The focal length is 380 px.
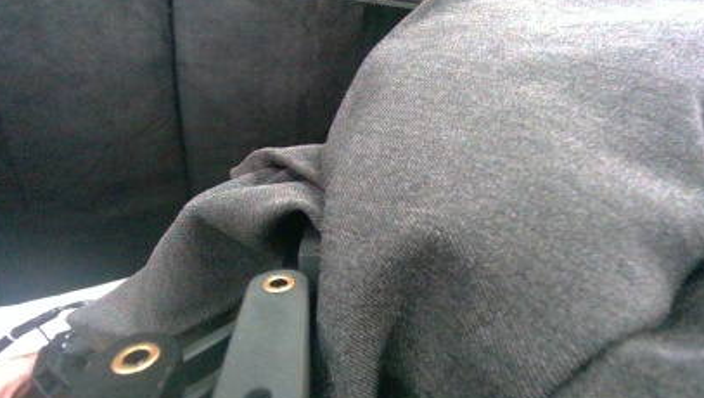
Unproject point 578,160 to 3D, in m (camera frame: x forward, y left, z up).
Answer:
(0.067, -0.041, 0.007)

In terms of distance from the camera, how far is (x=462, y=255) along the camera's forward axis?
65 millimetres

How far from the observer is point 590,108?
0.237 ft

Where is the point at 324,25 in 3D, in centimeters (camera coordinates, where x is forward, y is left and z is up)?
(109.2, 7.9, 50.5)

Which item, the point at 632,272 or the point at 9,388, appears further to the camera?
the point at 9,388

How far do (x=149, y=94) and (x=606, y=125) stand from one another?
1110mm

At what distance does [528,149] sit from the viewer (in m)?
0.070

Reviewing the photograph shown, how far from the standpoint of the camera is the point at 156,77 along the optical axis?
971mm

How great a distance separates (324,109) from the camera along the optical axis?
1.242 meters

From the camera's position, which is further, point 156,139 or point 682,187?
point 156,139

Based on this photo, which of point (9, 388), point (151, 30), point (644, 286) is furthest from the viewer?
point (151, 30)

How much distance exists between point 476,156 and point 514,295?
26 millimetres

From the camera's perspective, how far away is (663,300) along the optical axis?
0.196 feet

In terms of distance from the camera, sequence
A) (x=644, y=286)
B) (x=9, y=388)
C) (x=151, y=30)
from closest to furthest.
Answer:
(x=644, y=286)
(x=9, y=388)
(x=151, y=30)

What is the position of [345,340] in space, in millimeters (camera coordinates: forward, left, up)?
(70, 1, -26)

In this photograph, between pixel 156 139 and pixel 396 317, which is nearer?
pixel 396 317

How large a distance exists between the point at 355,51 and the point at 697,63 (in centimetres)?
119.3

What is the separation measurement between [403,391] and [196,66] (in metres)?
1.105

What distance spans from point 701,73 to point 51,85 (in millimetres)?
1110

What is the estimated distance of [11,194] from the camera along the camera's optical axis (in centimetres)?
92.3

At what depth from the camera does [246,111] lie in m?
1.130

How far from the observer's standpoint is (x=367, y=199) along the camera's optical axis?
0.257 ft

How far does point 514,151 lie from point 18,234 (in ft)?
4.182
